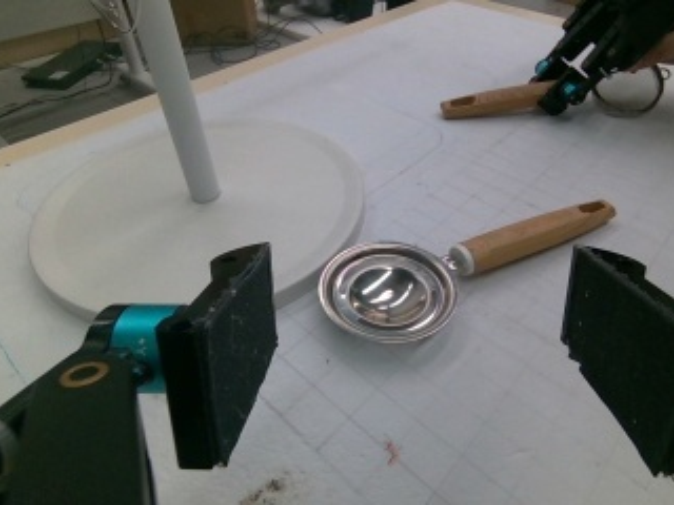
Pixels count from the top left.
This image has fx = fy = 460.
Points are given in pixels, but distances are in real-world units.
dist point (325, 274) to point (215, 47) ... 228 centimetres
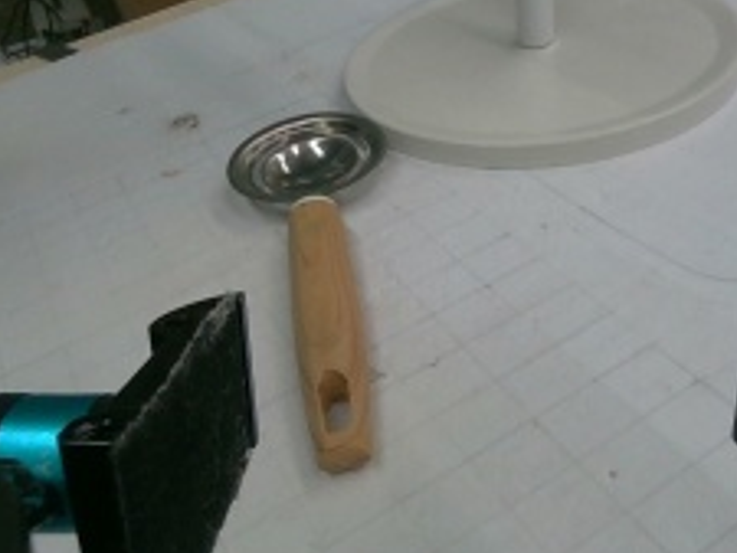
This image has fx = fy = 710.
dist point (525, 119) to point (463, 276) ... 10 centimetres
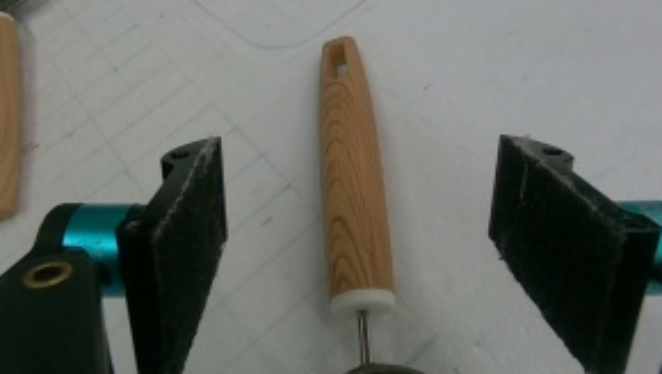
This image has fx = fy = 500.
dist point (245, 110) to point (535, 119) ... 12 centimetres
